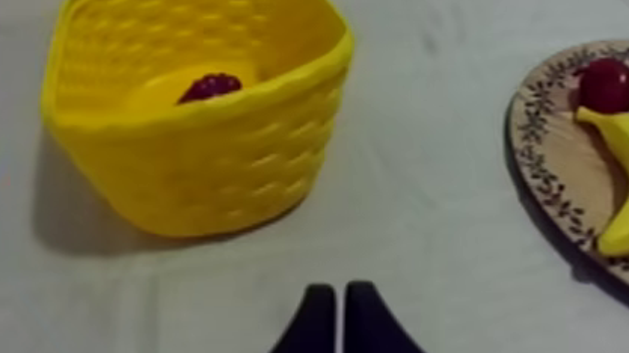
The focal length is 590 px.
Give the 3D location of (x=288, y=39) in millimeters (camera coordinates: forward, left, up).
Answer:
(461, 21, 110)

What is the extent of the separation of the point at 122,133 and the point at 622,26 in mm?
523

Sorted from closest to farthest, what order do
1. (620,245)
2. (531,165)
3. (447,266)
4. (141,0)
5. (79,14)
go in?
(620,245)
(447,266)
(531,165)
(79,14)
(141,0)

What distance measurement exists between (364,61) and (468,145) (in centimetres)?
14.3

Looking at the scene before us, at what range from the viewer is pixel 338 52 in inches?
12.55

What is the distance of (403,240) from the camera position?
0.369 m

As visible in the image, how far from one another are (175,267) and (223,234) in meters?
0.040

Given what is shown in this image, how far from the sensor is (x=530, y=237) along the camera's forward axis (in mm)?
362

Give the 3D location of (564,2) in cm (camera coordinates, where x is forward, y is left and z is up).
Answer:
(59.0, -27.9, 19.6)

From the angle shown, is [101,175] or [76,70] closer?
[101,175]

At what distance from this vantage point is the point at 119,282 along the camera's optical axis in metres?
0.357

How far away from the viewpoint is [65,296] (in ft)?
1.149

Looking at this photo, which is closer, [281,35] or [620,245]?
[620,245]

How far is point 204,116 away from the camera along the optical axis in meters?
0.292

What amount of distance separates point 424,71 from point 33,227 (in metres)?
0.349

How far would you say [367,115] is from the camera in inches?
18.25

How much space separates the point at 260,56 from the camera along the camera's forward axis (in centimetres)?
51.1
